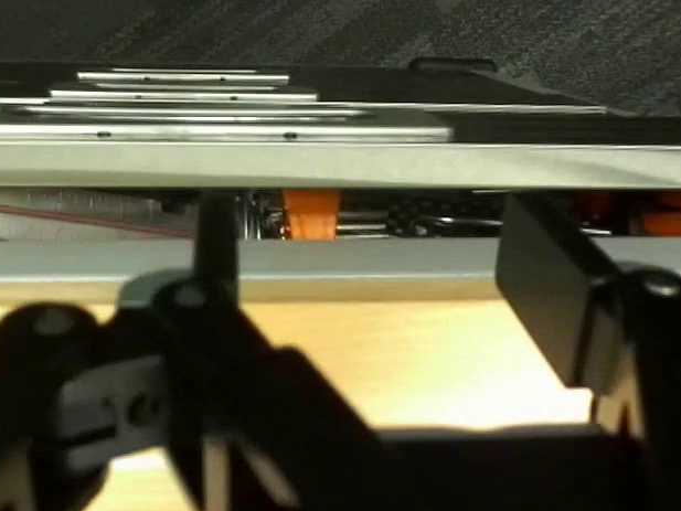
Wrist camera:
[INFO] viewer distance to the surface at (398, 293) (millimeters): 260
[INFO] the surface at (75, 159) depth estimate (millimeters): 280
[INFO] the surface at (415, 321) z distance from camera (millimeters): 256
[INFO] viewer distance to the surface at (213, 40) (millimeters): 1083
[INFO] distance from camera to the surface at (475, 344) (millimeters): 263
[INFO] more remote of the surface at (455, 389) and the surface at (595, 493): surface at (455, 389)
